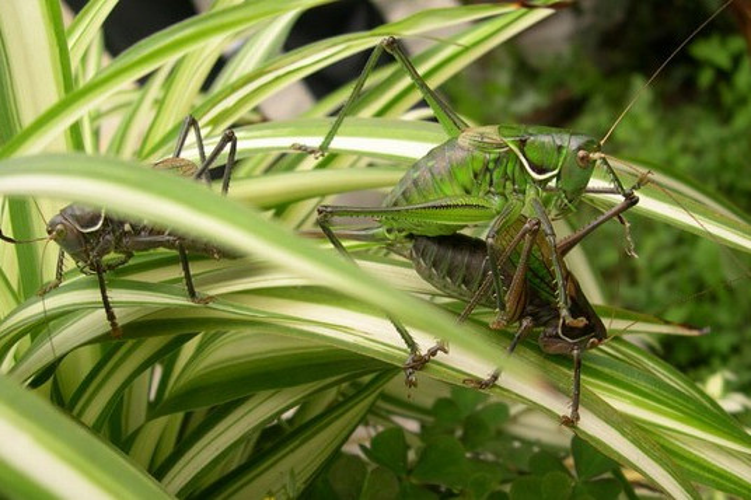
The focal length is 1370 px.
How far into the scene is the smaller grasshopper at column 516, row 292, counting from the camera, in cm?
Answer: 17.7 cm.
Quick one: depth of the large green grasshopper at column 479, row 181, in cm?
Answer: 19.6 cm.
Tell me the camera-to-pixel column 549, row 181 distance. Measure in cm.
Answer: 19.3 cm.
